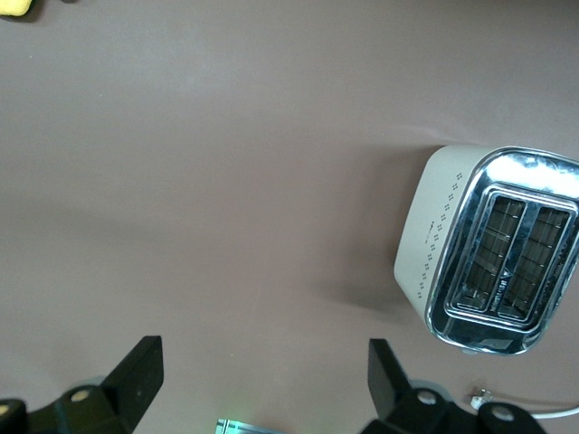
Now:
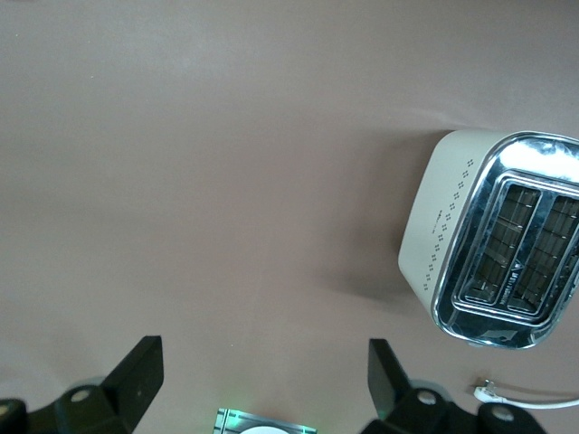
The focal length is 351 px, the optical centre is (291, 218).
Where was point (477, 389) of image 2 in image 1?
[473, 398]
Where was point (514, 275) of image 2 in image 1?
[503, 282]
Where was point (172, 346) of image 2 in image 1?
[171, 355]
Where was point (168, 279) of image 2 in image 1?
[170, 290]
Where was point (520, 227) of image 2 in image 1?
[508, 237]
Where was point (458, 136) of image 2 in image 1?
[448, 151]
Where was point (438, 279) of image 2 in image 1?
[431, 287]
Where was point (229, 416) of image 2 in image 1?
[228, 427]
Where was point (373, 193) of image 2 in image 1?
[369, 205]
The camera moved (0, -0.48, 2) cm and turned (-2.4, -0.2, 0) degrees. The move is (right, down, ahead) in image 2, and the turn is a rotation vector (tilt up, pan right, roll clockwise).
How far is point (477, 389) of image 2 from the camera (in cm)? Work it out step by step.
Same point in image 1: (473, 398)
Lens distortion: small
Without the rotation = (473, 398) rotated by (2.4, 0.2, 0) degrees = (471, 380)
Disparity in y = 380 - 389 = -9 px, too small to triangulate
Depth by eye: about 63.2 cm
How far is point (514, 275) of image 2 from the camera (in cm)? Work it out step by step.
Same point in image 1: (503, 282)
Lens distortion: small
Without the rotation = (503, 282) rotated by (2.4, 0.2, 0) degrees = (503, 267)
Disparity in x = 503 - 514 = -11 px
Pixels from centre = 503 - 291 = 212 px
Depth = (focal length * move right - pixels from centre * move ahead) / disparity = (351 * 0 - 212 * 2) / (-11) = (0 - 424) / (-11) = -424 / (-11) = 38.5 cm
